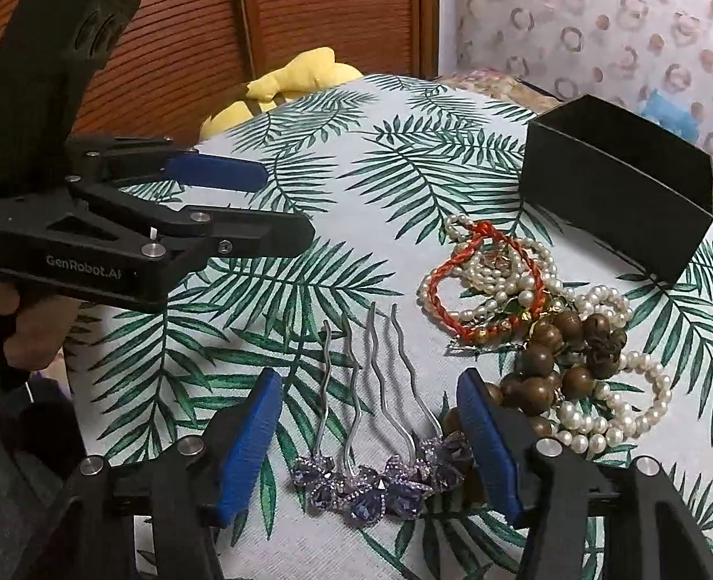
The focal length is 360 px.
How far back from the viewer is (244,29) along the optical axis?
0.738 meters

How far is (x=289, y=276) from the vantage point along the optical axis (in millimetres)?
192

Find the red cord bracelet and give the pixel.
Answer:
(464, 280)

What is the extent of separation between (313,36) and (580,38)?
1531 millimetres

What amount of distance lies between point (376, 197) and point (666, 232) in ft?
0.616

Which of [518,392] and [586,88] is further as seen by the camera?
[586,88]

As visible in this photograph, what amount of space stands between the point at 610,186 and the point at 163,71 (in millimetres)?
941

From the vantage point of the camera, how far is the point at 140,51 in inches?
23.35

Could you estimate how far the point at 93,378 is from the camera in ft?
0.507

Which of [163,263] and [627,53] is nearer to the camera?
[163,263]

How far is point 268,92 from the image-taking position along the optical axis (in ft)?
2.057

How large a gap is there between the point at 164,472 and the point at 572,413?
5.34 inches

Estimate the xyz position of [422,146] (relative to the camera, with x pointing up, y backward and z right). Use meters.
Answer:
(0.120, -0.279, 0.055)

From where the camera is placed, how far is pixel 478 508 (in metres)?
0.106

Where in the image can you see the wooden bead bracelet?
(551, 361)

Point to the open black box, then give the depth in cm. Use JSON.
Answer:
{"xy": [621, 199], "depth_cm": 16.1}

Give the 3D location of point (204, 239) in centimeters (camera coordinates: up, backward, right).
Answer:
(1.6, -10.9, -5.0)

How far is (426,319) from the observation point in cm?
16.5

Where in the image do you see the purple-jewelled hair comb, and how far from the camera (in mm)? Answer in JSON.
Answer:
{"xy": [380, 483], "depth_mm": 114}

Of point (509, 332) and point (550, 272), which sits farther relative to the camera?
point (550, 272)

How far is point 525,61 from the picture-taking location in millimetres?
1635

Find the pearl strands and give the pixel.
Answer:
[621,408]
